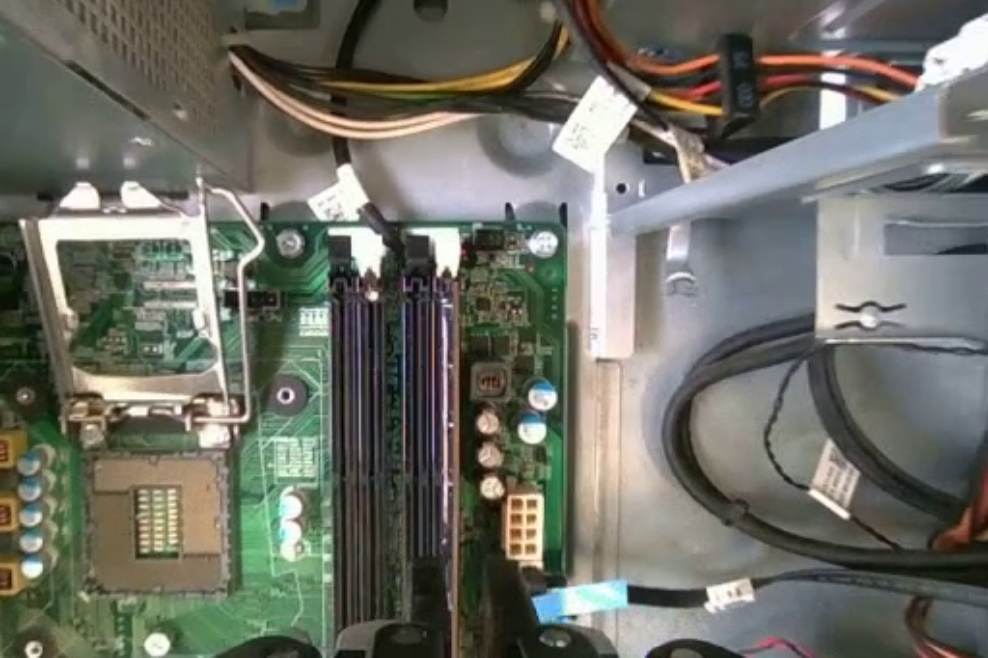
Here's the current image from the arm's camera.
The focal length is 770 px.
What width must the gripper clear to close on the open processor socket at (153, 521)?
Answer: 3.9 centimeters
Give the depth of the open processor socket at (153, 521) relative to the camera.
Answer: 21.8 centimeters
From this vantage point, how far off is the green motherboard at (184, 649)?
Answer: 22.2 centimeters
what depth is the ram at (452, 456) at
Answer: 19.5 centimeters
